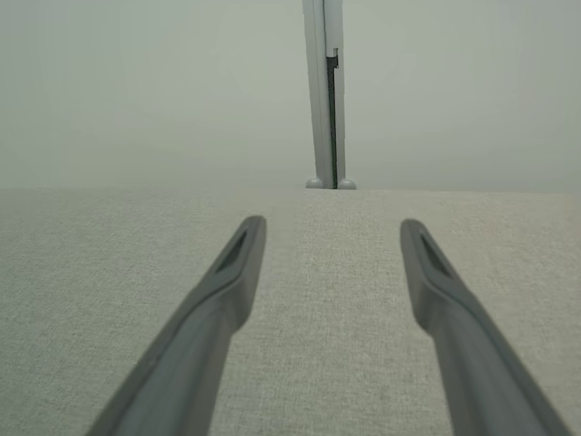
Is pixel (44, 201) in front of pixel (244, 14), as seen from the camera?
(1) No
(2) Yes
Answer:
2
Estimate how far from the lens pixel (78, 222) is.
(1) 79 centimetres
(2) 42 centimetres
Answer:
2
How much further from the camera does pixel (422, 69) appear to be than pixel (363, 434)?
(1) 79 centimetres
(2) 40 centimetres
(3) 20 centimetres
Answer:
2
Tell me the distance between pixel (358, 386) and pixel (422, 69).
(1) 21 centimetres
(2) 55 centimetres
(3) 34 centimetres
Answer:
2
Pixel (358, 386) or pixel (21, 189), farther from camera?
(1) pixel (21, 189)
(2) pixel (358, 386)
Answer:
1
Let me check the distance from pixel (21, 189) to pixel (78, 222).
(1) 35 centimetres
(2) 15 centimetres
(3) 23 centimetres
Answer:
3
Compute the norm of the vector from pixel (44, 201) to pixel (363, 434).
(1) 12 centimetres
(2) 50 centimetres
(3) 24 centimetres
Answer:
2
